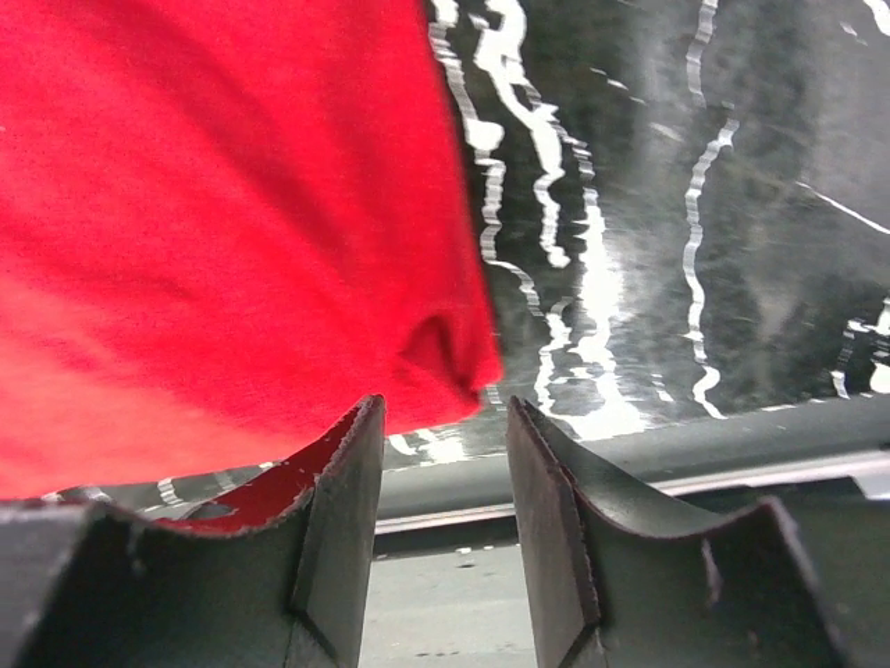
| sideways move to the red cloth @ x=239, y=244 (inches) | 2.1 to the left |
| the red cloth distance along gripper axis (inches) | 1.1 |
